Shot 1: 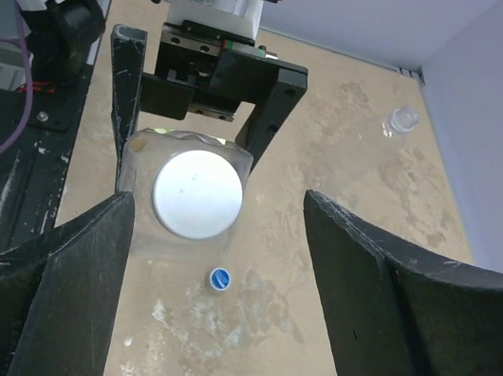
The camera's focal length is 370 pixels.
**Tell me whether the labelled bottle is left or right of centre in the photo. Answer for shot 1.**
Right.

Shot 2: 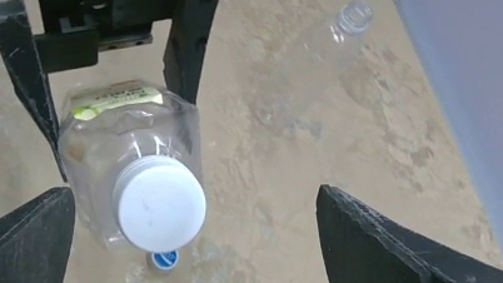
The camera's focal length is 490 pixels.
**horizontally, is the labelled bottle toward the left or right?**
Left.

